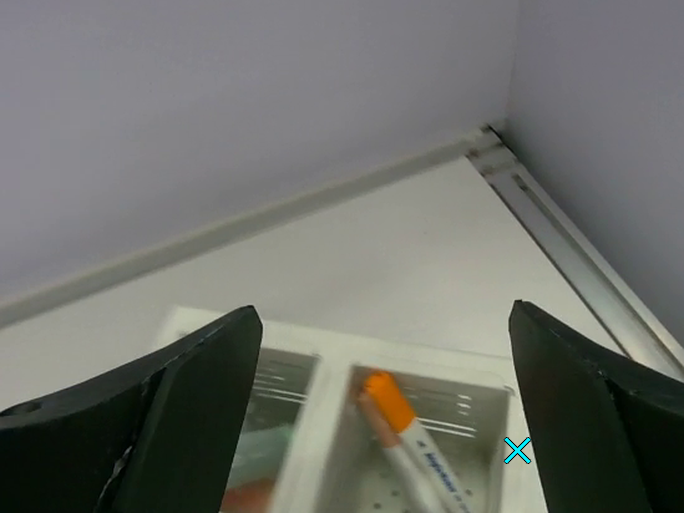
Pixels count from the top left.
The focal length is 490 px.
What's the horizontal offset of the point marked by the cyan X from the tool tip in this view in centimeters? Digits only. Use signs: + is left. -5.2
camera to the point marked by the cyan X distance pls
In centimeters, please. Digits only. 19.9
